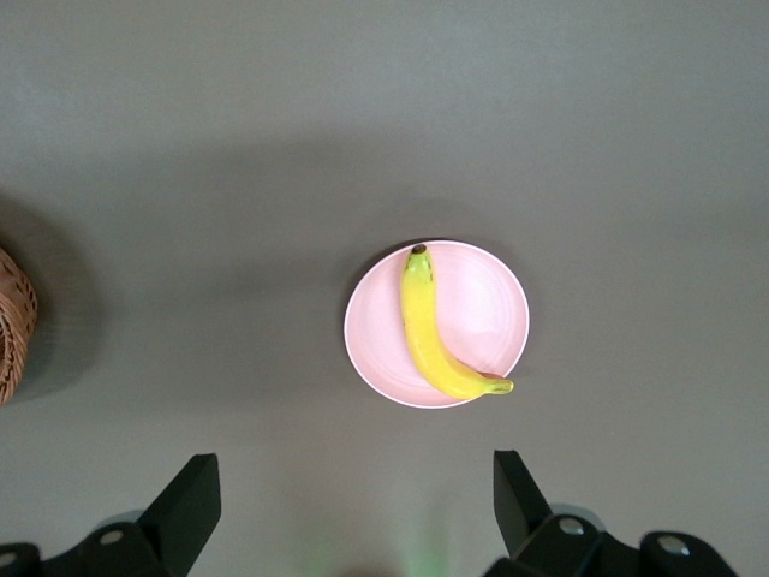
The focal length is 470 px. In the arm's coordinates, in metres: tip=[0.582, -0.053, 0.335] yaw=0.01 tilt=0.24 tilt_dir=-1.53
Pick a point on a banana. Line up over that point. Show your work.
Banana: pixel (452, 378)
Spot straight below the gripper: (371, 232)
Offset right in the picture ~ 0.087 m
Offset up in the picture ~ -0.160 m
Picture right, in the arm's axes = (cos(yaw), sin(yaw)) = (cos(0.01), sin(0.01)) = (1.000, 0.010)
Picture up, in the arm's axes = (-sin(yaw), cos(yaw)) = (-0.010, 1.000)
Move = offset right * picture right + offset up * picture up = 0.087 * (1.000, 0.010) + (-0.160) * (-0.010, 1.000) = (0.089, -0.159) m
Goal = tip + move = (0.582, -0.053) + (0.089, -0.159) = (0.671, -0.212) m
Length of the move = sqrt(0.089**2 + (-0.159)**2) = 0.182 m
Already lined up (within 0.02 m)? 0.182 >= 0.02, so no
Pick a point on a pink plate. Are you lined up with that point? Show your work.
Pink plate: pixel (482, 299)
Spot straight below the gripper: (371, 232)
Offset right in the picture ~ 0.120 m
Offset up in the picture ~ -0.077 m
Picture right, in the arm's axes = (cos(yaw), sin(yaw)) = (cos(0.01), sin(0.01)) = (1.000, 0.010)
Picture up, in the arm's axes = (-sin(yaw), cos(yaw)) = (-0.010, 1.000)
Move = offset right * picture right + offset up * picture up = 0.120 * (1.000, 0.010) + (-0.077) * (-0.010, 1.000) = (0.121, -0.076) m
Goal = tip + move = (0.582, -0.053) + (0.121, -0.076) = (0.703, -0.129) m
Length of the move = sqrt(0.121**2 + (-0.076)**2) = 0.143 m
Lined up (within 0.02 m)? 0.143 >= 0.02, so no
